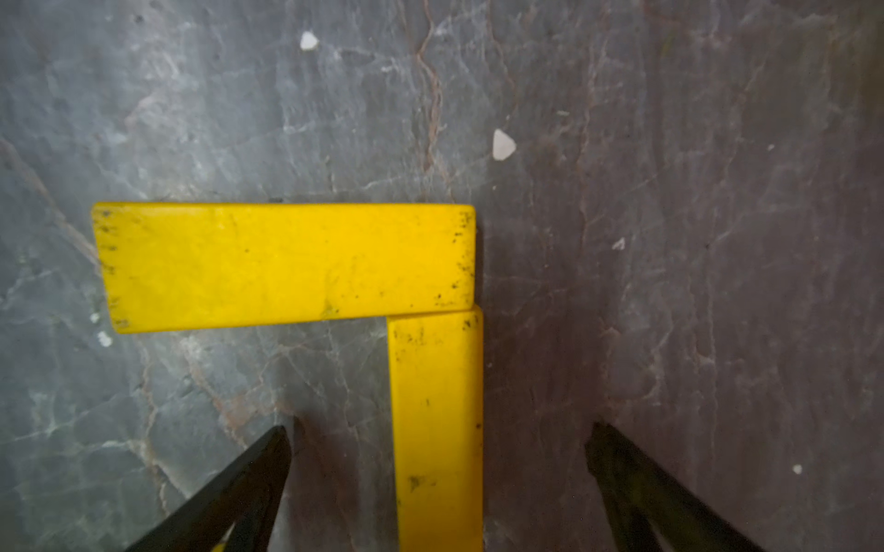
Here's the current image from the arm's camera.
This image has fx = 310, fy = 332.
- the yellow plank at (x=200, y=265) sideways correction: 6 centimetres to the left.
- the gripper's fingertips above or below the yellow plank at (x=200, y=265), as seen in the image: Below.
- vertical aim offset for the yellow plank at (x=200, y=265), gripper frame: 5 centimetres up.
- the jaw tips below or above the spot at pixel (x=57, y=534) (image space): Above.
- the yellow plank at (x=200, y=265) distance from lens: 8 centimetres.
